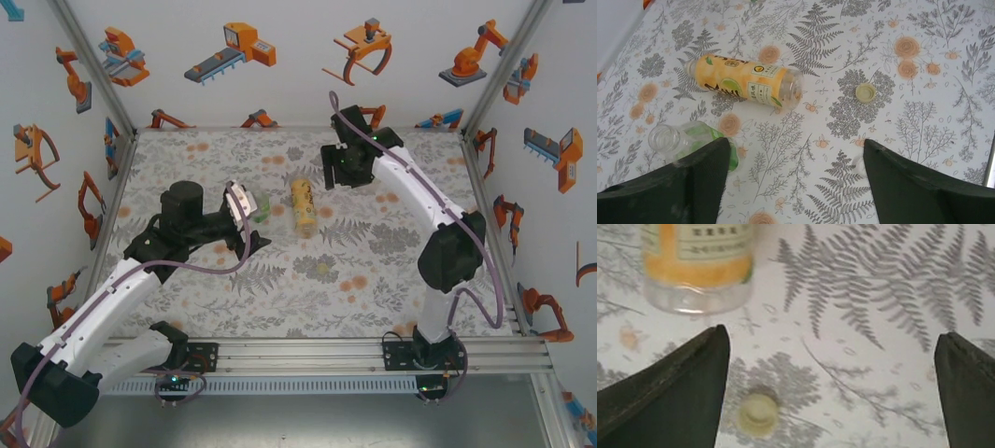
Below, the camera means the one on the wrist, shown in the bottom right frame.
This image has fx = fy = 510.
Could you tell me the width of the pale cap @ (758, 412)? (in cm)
~3 centimeters
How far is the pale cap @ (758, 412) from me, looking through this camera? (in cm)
~36 centimeters
